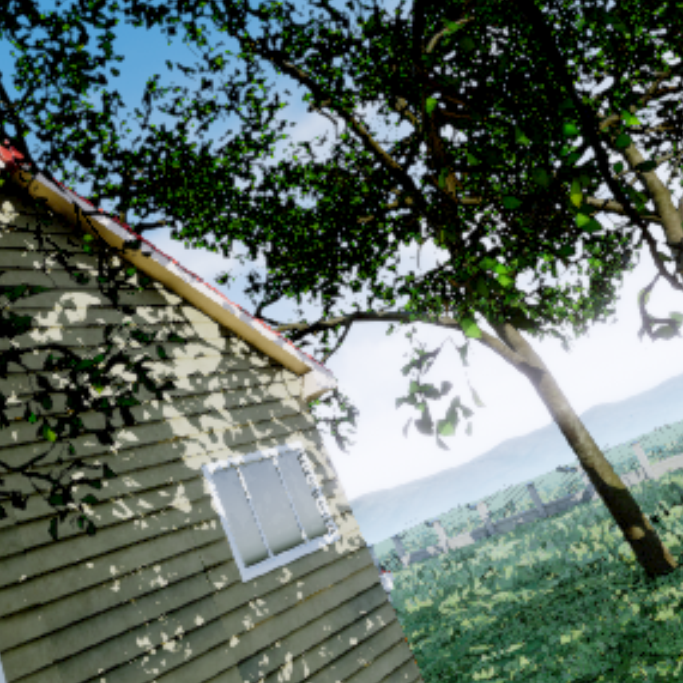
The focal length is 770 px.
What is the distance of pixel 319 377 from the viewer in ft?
37.2

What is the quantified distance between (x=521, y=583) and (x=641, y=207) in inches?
1056

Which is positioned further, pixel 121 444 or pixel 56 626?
pixel 121 444

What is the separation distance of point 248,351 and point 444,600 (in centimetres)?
2239

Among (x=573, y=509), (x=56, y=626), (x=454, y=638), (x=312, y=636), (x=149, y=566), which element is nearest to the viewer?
(x=56, y=626)

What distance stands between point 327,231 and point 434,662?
42.5 feet

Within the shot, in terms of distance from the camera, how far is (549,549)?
31483 mm

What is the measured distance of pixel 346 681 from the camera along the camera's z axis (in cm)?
939

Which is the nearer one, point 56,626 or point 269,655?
point 56,626

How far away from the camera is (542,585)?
86.4 feet

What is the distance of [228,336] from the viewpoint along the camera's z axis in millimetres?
10575

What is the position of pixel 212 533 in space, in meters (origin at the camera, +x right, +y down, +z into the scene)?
(-1.52, 2.16, 8.76)

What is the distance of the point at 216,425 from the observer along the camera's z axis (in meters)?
9.60

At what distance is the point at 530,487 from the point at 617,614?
89.3 feet

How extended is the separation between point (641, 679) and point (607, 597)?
742 centimetres

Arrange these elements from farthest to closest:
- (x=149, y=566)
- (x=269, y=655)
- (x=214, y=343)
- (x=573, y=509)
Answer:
(x=573, y=509)
(x=214, y=343)
(x=269, y=655)
(x=149, y=566)

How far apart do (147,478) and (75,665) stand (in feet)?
6.85

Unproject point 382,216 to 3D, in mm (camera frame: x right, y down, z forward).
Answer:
(1254, -4277, 26012)

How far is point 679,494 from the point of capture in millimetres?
31054

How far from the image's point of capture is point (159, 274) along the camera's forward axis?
9.84 m

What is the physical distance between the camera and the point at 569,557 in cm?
2808

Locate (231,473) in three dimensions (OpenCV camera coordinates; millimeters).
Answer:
(-1411, 1611, 9509)

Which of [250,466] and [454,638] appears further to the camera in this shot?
[454,638]
